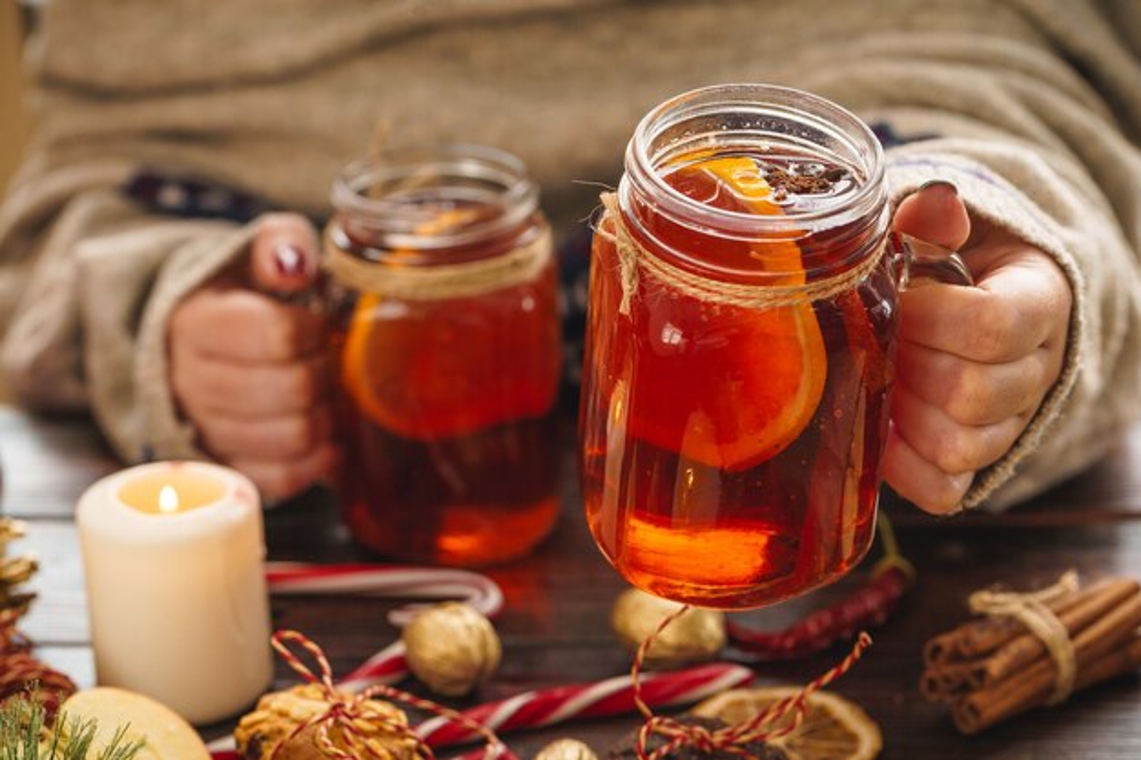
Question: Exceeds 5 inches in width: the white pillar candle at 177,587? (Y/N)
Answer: N

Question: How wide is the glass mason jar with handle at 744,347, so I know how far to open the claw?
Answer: 3.0 inches

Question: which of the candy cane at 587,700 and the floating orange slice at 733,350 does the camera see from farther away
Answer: The candy cane

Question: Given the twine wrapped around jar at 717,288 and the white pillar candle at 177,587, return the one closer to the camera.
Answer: The twine wrapped around jar

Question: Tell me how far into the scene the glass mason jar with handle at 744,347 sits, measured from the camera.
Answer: 21.0 inches

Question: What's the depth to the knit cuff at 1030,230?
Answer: 23.9 inches

